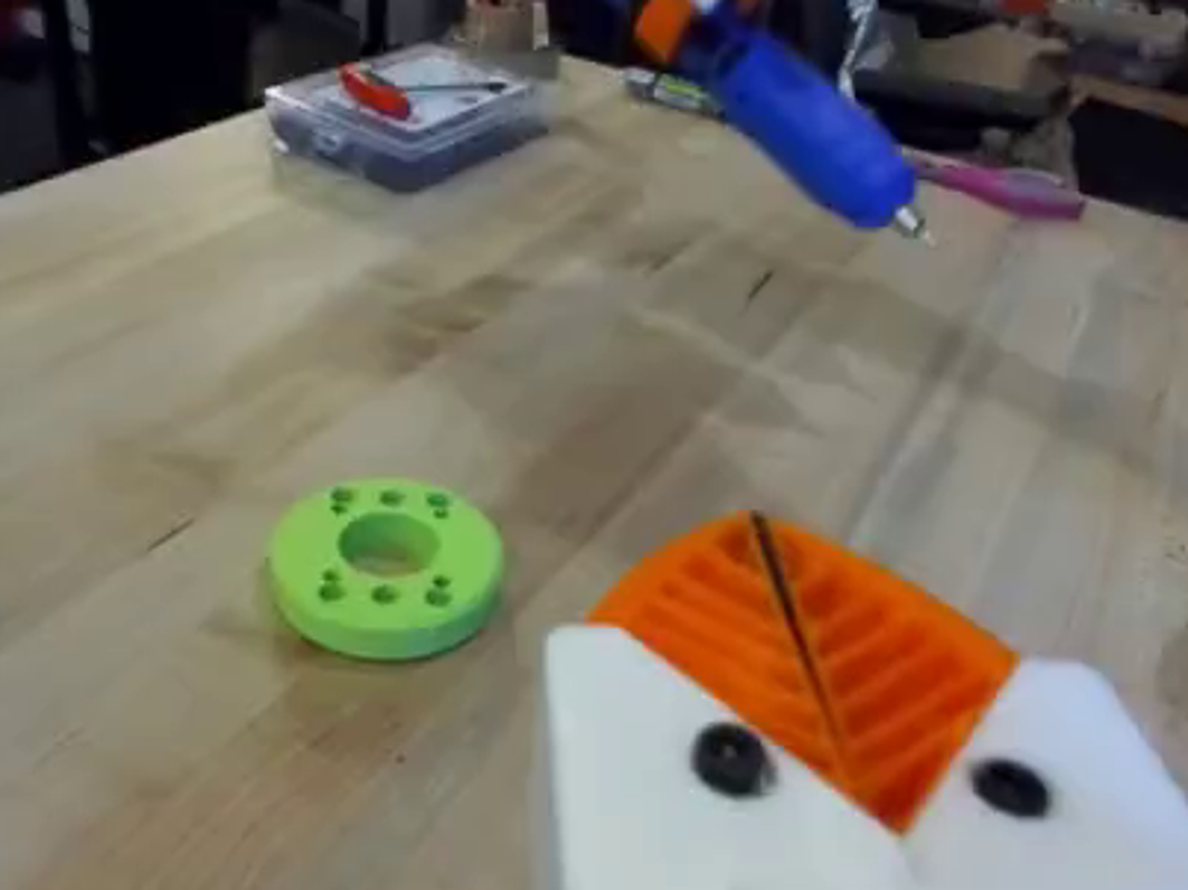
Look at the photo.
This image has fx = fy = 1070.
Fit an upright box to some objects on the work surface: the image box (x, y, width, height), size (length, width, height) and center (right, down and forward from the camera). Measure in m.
1. green plastic ring: [268, 477, 236, 183]; [0.084, 0.083, 0.020]; [-0.079, 0.048, 0.402] m

